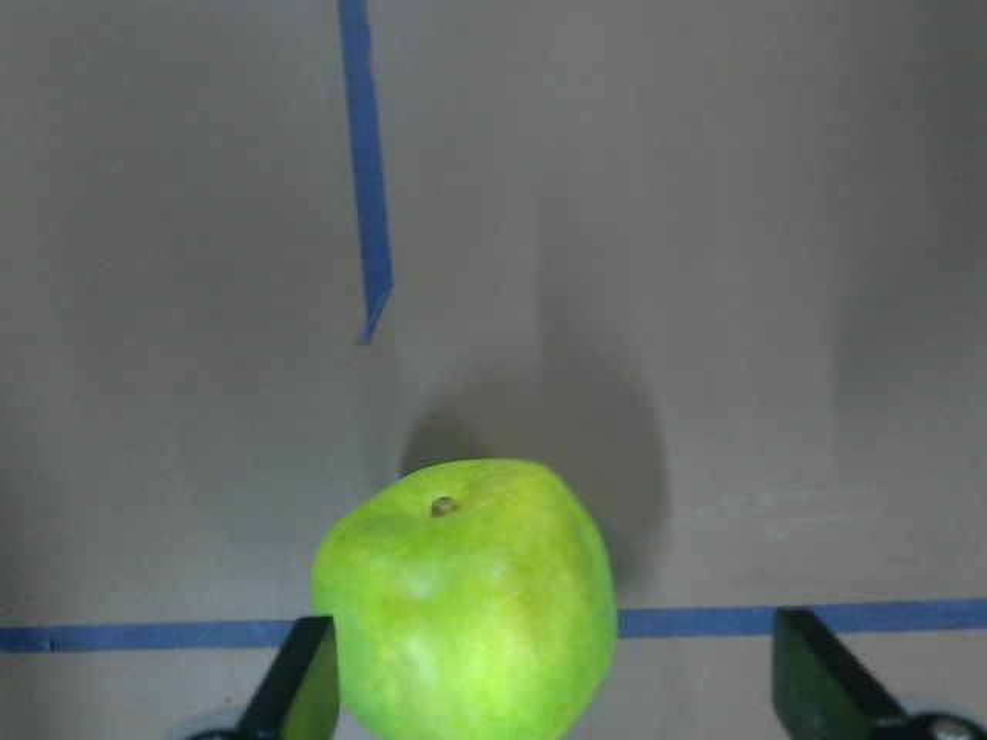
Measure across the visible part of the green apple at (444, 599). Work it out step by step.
Actual span ~ 8.1 cm
Endpoints: (312, 599), (614, 599)
Span in pixels = 614 - 312 = 302 px
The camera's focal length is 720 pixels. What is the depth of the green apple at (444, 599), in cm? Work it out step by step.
Depth = focal length * actual span / span in pixels = 720 * 8.1 / 302 = 19.3 cm
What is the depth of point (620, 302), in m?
0.227
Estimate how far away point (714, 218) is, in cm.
22.1
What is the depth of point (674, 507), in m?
0.230
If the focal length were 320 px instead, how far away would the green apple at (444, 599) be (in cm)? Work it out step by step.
Depth = focal length * actual span / span in pixels = 320 * 8.1 / 302 = 8.6 cm
